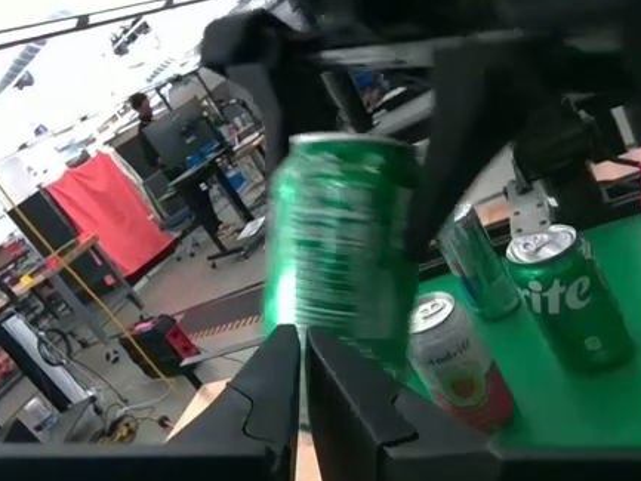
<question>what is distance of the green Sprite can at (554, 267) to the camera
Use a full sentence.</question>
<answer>From where the picture was taken, the green Sprite can at (554, 267) is about 38.5 cm away.</answer>
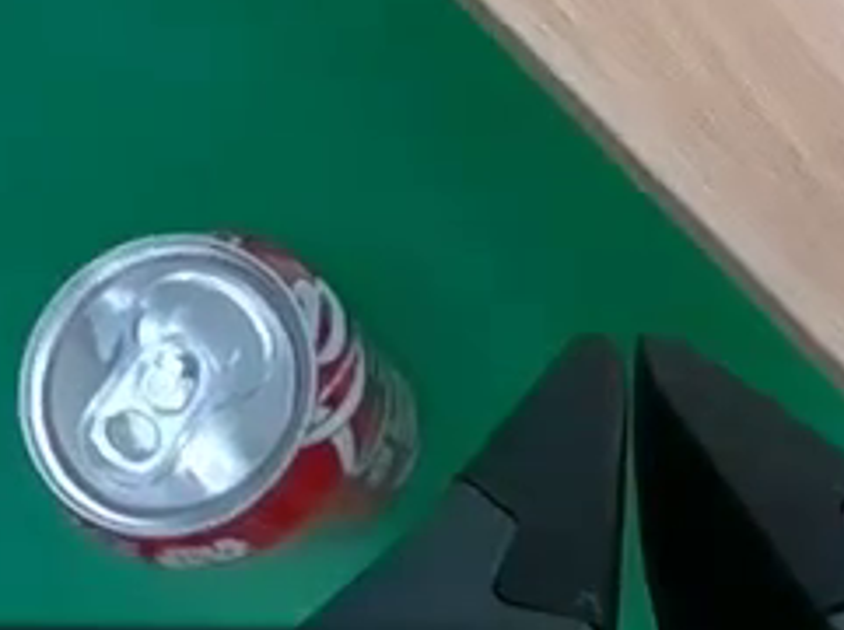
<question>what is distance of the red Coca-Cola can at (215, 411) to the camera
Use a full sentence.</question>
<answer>From where the picture was taken, the red Coca-Cola can at (215, 411) is about 20.4 cm away.</answer>
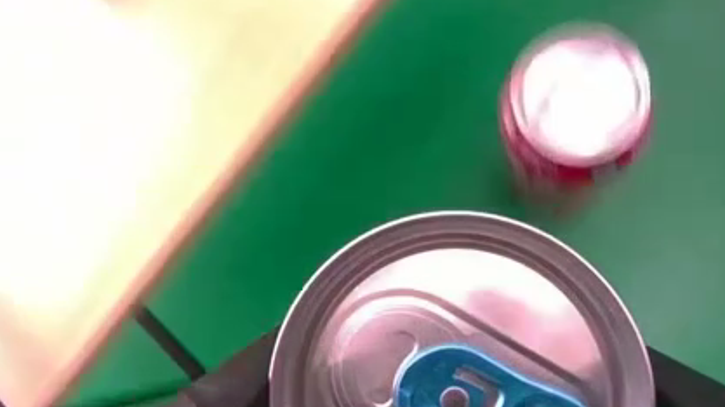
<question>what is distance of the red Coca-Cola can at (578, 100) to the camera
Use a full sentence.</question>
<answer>From where the picture was taken, the red Coca-Cola can at (578, 100) is about 22.9 cm away.</answer>
